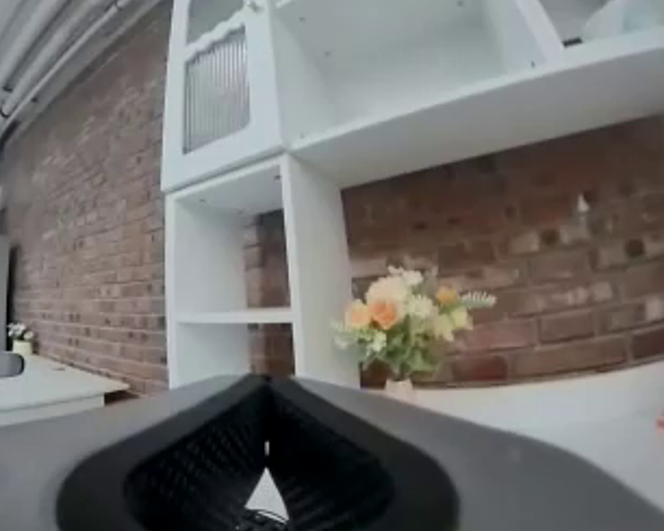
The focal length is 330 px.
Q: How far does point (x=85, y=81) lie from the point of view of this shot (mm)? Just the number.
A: 1474
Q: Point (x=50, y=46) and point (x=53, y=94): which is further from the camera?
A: point (x=53, y=94)
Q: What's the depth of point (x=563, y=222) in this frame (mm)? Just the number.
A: 626
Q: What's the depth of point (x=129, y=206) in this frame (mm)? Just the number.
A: 1153
